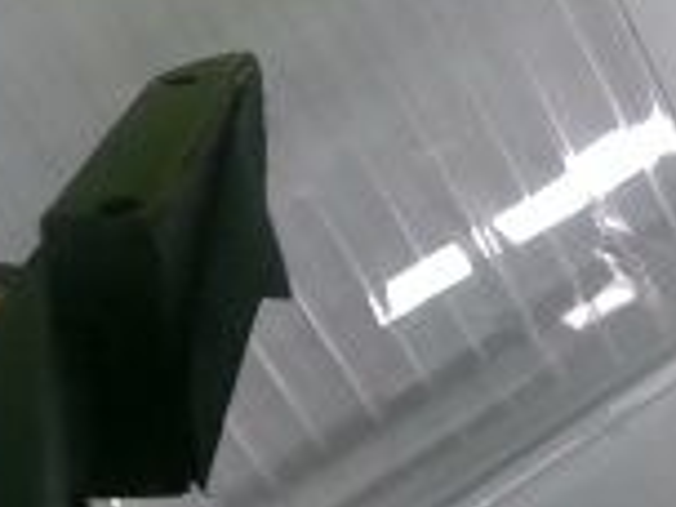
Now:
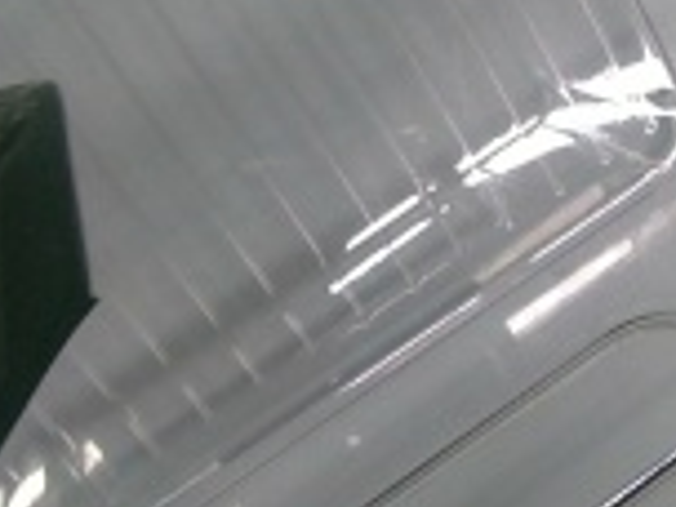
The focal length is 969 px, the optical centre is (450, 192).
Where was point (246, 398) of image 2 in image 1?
out of view
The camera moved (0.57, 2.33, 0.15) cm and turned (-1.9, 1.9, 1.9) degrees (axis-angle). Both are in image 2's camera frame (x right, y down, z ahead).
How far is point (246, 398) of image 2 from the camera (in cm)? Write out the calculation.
Match in image 1: out of view, so can't triangulate
Depth by eye ≈ 16.8 cm
